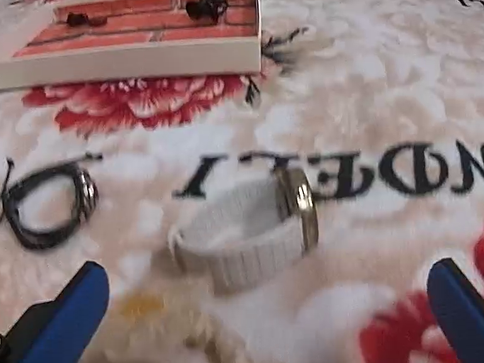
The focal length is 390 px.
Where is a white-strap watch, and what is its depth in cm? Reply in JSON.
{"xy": [252, 245], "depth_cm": 16.0}
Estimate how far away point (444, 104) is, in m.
0.301
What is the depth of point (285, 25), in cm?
47.1
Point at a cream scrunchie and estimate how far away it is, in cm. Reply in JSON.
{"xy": [147, 329], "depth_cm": 12.6}
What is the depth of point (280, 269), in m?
0.180
